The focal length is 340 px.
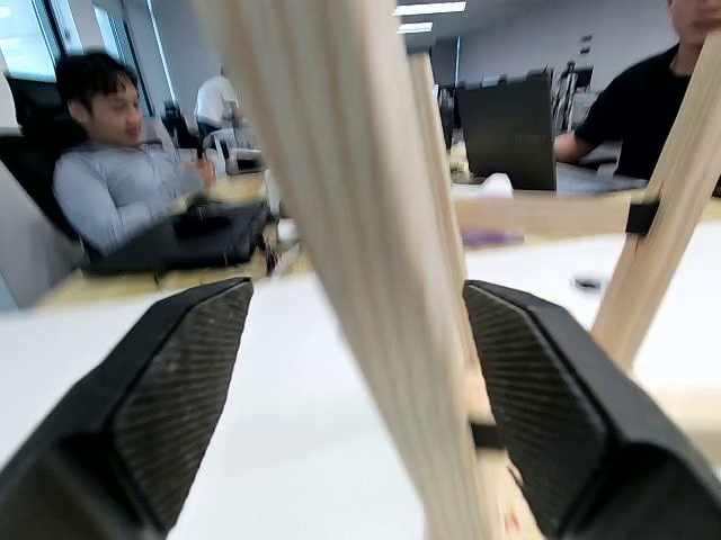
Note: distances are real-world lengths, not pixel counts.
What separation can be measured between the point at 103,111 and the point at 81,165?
0.149 metres

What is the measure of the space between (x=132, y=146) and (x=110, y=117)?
8.3cm

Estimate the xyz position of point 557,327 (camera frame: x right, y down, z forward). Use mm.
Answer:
(37, 9, 64)

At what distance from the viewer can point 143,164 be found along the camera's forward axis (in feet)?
3.053

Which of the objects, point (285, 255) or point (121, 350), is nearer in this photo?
point (121, 350)

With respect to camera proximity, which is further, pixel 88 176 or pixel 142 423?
pixel 88 176

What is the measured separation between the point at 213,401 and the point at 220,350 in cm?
1.1

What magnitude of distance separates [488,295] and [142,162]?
110.1 cm

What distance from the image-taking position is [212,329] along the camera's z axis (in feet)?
0.250

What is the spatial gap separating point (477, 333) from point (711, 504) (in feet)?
0.191

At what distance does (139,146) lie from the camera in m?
0.956

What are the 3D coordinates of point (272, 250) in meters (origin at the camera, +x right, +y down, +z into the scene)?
(-0.146, -0.048, 0.568)

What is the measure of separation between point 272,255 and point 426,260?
1.683 feet

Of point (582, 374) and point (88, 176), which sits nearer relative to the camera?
point (582, 374)

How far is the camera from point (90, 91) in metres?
0.833

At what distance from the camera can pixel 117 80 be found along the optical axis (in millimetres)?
855

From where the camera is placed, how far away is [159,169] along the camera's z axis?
0.965 m

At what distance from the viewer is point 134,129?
91.5 cm

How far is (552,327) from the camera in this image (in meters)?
0.064

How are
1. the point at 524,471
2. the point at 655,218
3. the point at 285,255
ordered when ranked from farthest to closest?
1. the point at 285,255
2. the point at 655,218
3. the point at 524,471

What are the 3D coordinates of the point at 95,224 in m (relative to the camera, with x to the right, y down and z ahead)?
(-0.640, -0.132, 0.830)

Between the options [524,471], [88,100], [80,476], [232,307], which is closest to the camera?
[80,476]

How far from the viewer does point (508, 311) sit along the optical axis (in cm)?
7.5
